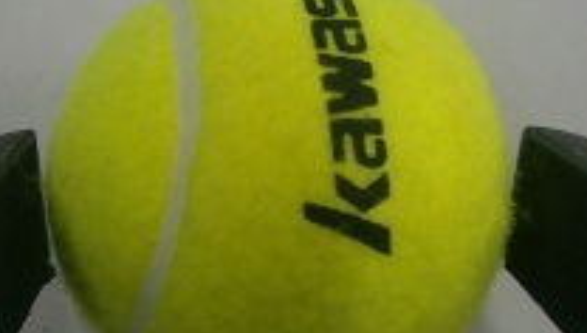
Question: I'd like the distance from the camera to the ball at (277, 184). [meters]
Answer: 0.066 meters

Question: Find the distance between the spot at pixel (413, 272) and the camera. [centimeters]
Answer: 7.0 centimeters

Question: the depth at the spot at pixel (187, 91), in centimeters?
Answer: 6.9 centimeters

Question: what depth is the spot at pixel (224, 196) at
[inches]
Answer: 2.6 inches

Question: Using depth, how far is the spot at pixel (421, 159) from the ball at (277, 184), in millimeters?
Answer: 17 millimeters

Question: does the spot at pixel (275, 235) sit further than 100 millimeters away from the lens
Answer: No

